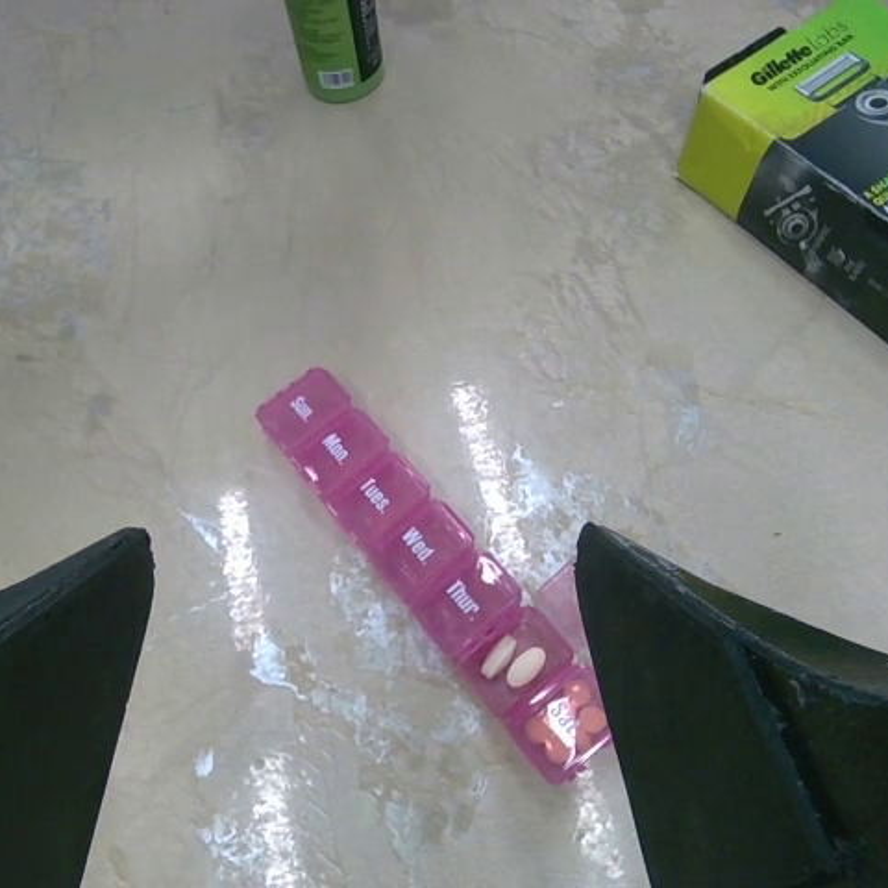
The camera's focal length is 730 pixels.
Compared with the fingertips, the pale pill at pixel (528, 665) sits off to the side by 6.4 centimetres right.
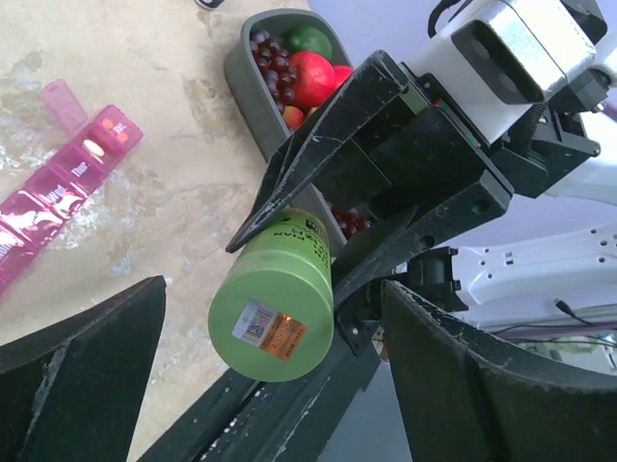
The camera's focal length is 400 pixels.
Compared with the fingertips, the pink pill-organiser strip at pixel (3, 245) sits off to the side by 18.5 centimetres left.
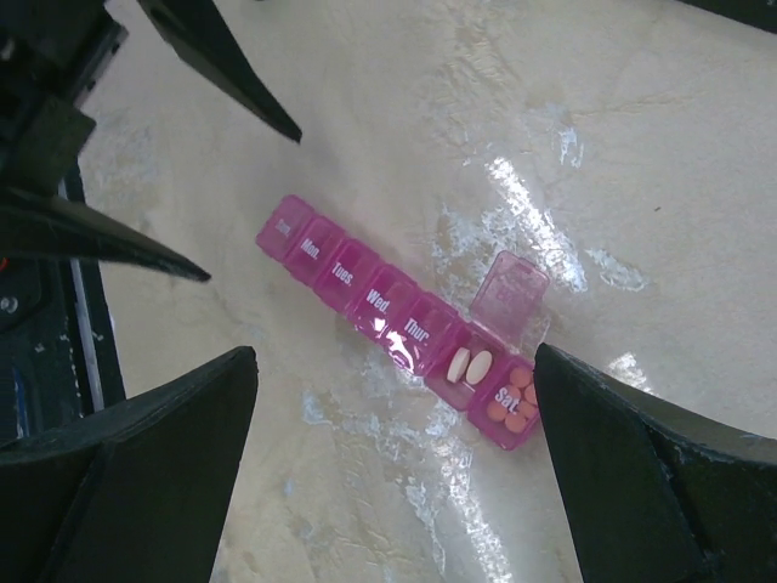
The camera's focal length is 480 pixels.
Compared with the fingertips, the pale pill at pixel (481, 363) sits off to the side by 4.2 centimetres right.
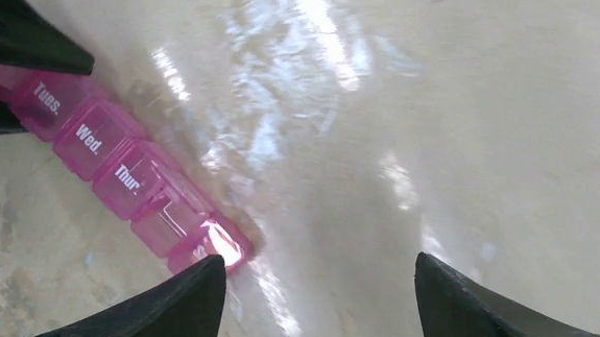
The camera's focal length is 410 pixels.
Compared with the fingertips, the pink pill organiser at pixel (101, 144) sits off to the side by 11.3 centimetres left.
